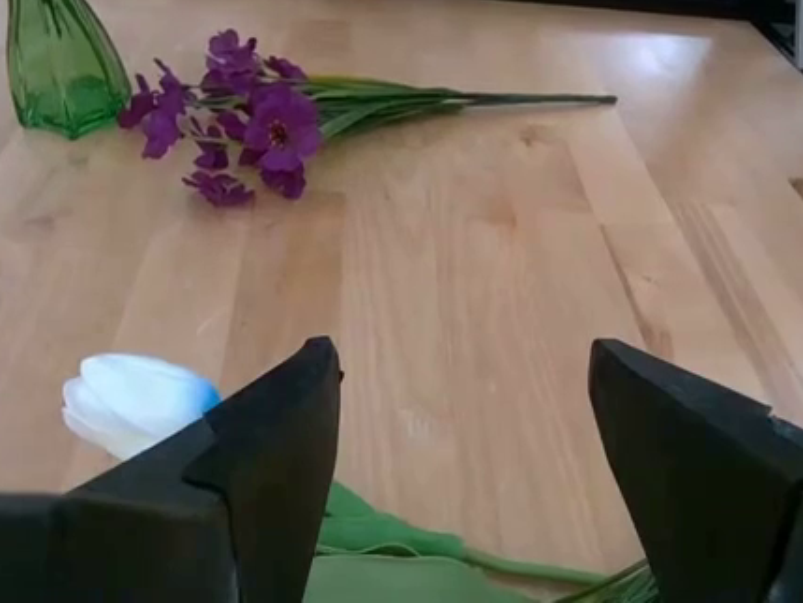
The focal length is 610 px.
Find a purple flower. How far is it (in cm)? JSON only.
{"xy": [221, 188], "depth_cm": 31.9}
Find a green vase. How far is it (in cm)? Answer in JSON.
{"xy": [72, 88], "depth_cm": 33.5}
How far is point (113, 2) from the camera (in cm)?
47.1
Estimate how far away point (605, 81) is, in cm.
45.8
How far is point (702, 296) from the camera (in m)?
0.307
